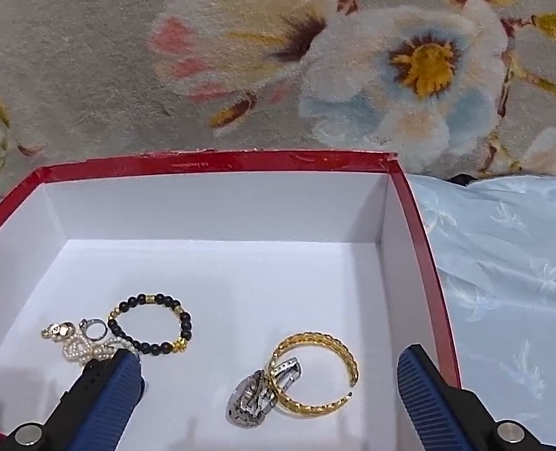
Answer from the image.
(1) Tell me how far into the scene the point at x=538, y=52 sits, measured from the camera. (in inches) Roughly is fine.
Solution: Approx. 12in.
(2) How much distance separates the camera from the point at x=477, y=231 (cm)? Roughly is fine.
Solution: Approx. 33cm.
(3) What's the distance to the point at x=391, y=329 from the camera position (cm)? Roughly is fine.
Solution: Approx. 26cm.
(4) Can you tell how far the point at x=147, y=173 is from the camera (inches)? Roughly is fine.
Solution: Approx. 12in.
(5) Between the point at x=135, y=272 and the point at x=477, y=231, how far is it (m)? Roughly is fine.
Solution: Approx. 0.31m.
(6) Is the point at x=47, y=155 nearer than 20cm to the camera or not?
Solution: No.
